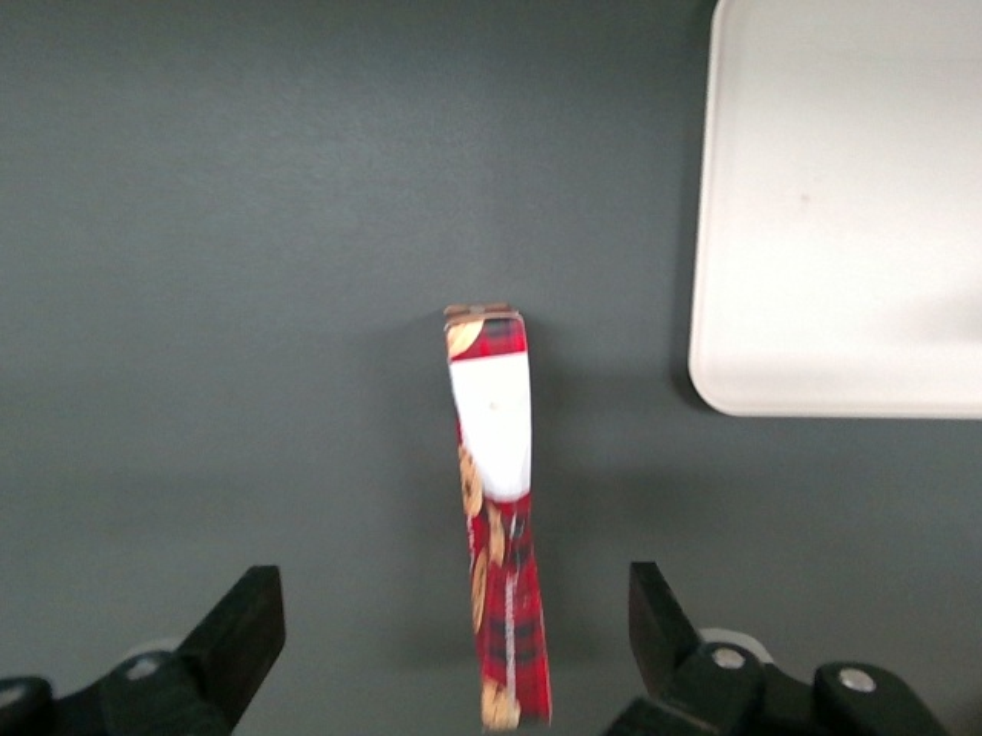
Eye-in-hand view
vertical offset, wrist-cam image, gripper line to the tray at [829, 201]
A) 125mm down B) 125mm up
=> B) 125mm up
Ignoring left-right and up-down, how far ahead of the fingers along the approach axis is the tray at [829, 201]?
A) 24mm B) 51mm C) 226mm D) 107mm
=> C) 226mm
In which direction and by how much should the end effector translate sideways to align with the tray at [829, 201]?
A) 221mm left B) 221mm right
=> B) 221mm right
Need the left-right offset of the red cookie box at [494, 529] wrt the fingertips. A rough figure will do.
=> 13mm right
